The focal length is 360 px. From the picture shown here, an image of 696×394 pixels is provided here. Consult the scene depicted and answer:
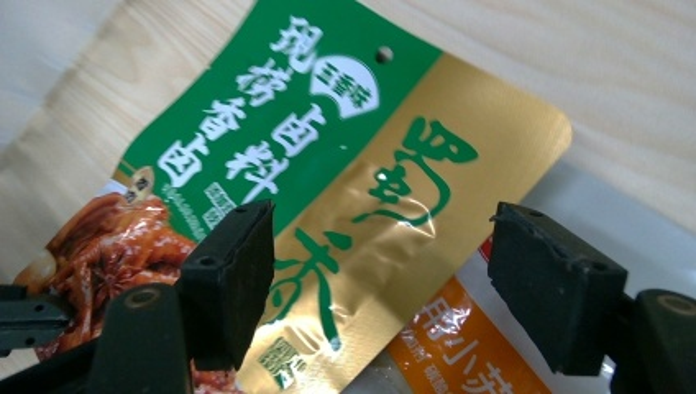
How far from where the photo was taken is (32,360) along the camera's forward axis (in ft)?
0.591

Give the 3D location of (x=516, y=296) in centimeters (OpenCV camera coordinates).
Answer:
(4.1, 2.4, 8.6)

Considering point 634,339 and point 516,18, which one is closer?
point 634,339

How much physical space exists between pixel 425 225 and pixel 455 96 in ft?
0.164

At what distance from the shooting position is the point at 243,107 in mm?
169

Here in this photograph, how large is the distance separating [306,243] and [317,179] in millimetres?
26

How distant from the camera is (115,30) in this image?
0.207 meters

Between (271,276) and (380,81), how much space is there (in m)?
0.094

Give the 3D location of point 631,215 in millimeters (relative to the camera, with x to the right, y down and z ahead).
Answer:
(93, 6, 116)

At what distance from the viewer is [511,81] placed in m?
0.156

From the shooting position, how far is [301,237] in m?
0.138

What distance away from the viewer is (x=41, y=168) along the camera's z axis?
0.200 meters

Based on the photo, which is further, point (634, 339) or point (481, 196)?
point (481, 196)

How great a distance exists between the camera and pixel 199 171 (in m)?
0.165

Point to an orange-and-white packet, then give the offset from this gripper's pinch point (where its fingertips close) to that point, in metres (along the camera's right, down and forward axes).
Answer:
[447, 340], offset (0.027, 0.044, 0.014)

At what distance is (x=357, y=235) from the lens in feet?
0.431

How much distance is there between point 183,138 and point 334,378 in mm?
129

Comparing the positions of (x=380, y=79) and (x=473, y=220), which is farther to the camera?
(x=380, y=79)
